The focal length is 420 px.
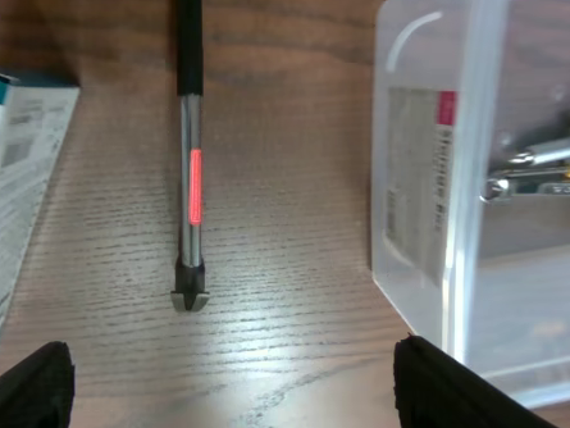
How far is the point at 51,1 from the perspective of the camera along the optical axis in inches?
6.99

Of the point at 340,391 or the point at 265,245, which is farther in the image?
the point at 340,391

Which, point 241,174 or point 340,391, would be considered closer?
point 241,174

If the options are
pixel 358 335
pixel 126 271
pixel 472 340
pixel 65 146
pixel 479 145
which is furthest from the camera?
pixel 472 340

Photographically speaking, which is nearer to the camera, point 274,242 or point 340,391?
point 274,242

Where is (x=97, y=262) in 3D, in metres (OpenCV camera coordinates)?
(-0.102, 0.026, 0.218)

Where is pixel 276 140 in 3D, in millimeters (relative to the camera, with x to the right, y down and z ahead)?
(-5, -40, 224)

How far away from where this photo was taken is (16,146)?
136 millimetres

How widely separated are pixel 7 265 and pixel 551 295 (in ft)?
1.125

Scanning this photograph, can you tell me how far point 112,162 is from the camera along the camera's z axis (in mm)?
205

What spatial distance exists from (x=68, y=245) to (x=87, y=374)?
0.271ft

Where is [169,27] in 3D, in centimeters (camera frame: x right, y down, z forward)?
(-5.5, -8.9, 19.4)

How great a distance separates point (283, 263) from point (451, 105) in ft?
0.431

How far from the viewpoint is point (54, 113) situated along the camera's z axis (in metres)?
0.165

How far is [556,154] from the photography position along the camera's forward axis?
0.252m

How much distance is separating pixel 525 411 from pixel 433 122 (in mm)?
119

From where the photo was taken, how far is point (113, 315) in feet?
0.753

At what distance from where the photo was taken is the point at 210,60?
8.02 inches

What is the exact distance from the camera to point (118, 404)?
0.247 meters

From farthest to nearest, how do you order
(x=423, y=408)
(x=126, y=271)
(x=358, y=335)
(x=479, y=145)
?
(x=358, y=335)
(x=126, y=271)
(x=479, y=145)
(x=423, y=408)

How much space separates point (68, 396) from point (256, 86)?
0.167 m

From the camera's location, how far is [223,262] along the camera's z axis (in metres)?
0.237

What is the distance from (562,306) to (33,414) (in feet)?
1.142
